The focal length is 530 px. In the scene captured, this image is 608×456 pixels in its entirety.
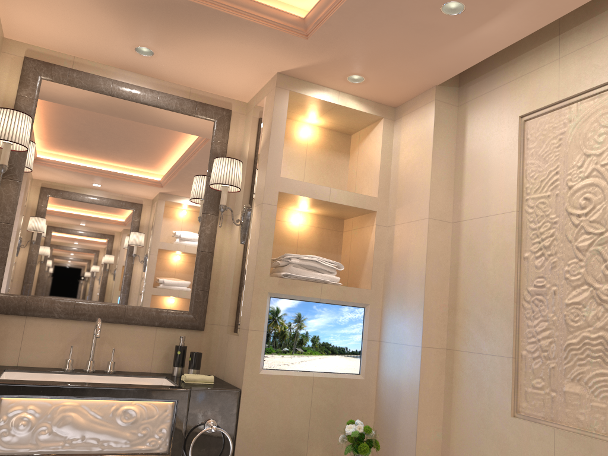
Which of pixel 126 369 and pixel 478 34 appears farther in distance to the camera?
pixel 126 369

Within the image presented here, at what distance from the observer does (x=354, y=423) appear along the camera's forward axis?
2.53 meters

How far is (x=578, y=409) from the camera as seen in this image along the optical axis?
1952 mm

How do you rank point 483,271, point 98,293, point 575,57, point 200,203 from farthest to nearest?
point 200,203
point 98,293
point 483,271
point 575,57

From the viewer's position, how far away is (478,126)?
2662 mm

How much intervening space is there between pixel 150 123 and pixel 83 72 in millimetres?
429

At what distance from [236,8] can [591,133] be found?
1569mm

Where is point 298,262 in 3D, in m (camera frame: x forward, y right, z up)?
(2.74, -0.03, -0.18)

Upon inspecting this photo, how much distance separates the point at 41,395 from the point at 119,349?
2.16 ft

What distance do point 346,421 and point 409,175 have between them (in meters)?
1.35

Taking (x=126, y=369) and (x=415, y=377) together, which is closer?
(x=415, y=377)

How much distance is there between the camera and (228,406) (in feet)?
8.18

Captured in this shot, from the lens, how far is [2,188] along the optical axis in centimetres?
261

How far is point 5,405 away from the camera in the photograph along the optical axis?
2.10 meters

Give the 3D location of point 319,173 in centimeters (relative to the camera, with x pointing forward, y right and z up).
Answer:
(328, 9, 34)

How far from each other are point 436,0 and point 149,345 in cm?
219

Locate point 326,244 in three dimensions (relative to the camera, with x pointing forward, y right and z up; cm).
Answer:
(325, 14, -10)

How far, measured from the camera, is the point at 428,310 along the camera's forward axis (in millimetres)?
2597

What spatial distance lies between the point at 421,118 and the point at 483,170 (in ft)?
1.61

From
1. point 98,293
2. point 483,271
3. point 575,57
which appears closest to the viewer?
point 575,57

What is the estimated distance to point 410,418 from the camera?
2.54 metres

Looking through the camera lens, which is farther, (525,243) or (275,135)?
(275,135)

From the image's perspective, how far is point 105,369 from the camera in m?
2.74
